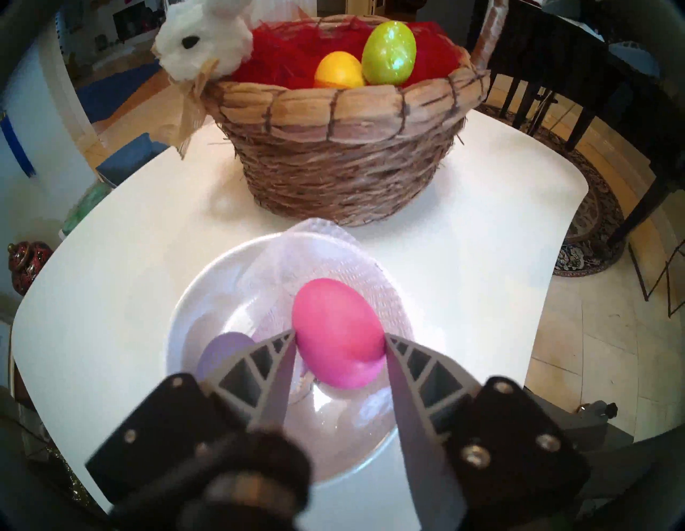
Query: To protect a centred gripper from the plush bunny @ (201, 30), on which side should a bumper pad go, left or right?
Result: Left
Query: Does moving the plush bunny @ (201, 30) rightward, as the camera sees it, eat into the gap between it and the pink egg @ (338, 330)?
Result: Yes
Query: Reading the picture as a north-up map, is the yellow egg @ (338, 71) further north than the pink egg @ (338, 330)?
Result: Yes
